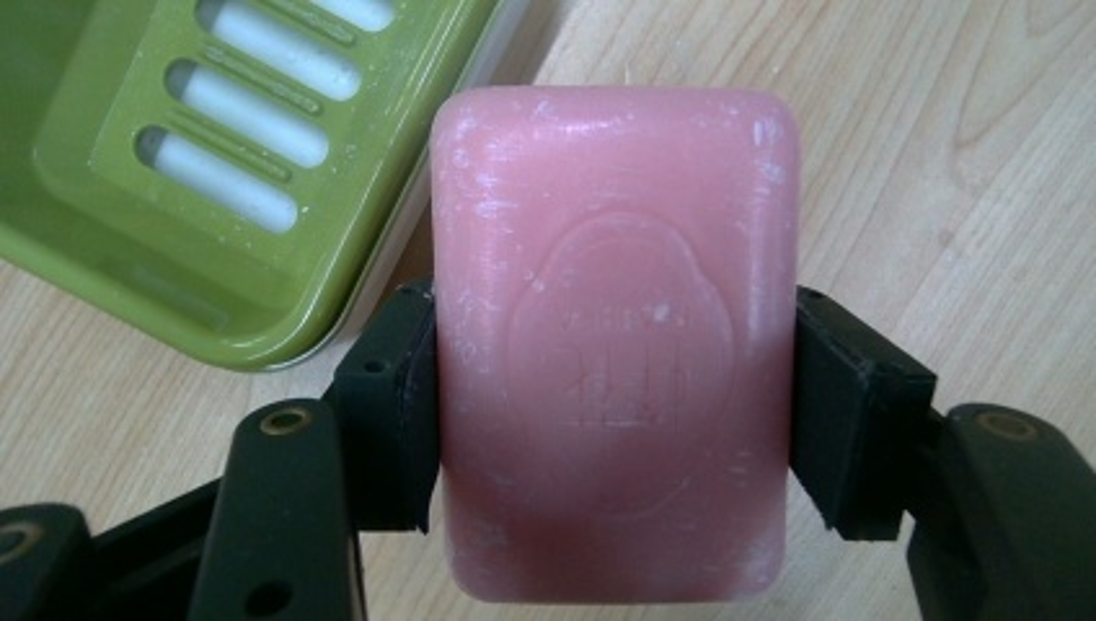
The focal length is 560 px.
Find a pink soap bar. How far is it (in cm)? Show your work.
Position in the image: (613, 190)
Endpoints: (440, 345), (792, 345)
Size in the image = 792 - 440 = 352 px
Actual size ≈ 4.5 cm
Distance = focal length * actual size / size in the image = 560 * 4.5 / 352 = 7.2 cm
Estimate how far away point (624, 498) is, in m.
0.07
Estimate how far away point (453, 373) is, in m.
0.07
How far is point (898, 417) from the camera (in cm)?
6.2
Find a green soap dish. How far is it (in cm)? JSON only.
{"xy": [215, 122], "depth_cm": 13.1}
